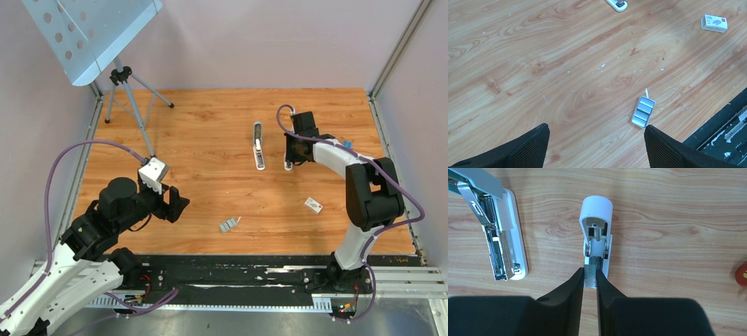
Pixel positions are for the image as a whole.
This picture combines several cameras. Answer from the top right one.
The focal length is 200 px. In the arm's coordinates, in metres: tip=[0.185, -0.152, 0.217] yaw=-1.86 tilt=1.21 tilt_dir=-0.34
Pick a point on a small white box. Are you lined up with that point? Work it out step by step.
Small white box: pixel (714, 23)
Going straight down, the gripper lands at: (582, 151)
Gap right in the image ~ 0.288 m
Gap up in the image ~ 0.289 m
Image right, in the arm's axes = (cos(yaw), sin(yaw)) = (cos(-1.86), sin(-1.86)) = (-0.285, -0.958)
Image up, in the arm's axes = (-sin(yaw), cos(yaw)) = (0.958, -0.285)
Move = gap right * image right + gap up * image up = 0.288 * (-0.285, -0.958) + 0.289 * (0.958, -0.285) = (0.195, -0.358) m
Target = tip + move = (0.185, -0.152) + (0.195, -0.358) = (0.380, -0.510) m
Distance to move = sqrt(0.195**2 + (-0.358)**2) = 0.408 m
Lined up (within 0.02 m)? 0.408 >= 0.02, so no
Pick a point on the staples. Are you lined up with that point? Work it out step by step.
Staples: pixel (643, 112)
Going straight down, the gripper lands at: (582, 151)
Gap right in the image ~ 0.110 m
Gap up in the image ~ 0.072 m
Image right, in the arm's axes = (cos(yaw), sin(yaw)) = (cos(-1.86), sin(-1.86)) = (-0.285, -0.958)
Image up, in the arm's axes = (-sin(yaw), cos(yaw)) = (0.958, -0.285)
Move = gap right * image right + gap up * image up = 0.110 * (-0.285, -0.958) + 0.072 * (0.958, -0.285) = (0.038, -0.126) m
Target = tip + move = (0.185, -0.152) + (0.038, -0.126) = (0.223, -0.278) m
Distance to move = sqrt(0.038**2 + (-0.126)**2) = 0.132 m
Lined up (within 0.02 m)? 0.132 >= 0.02, so no
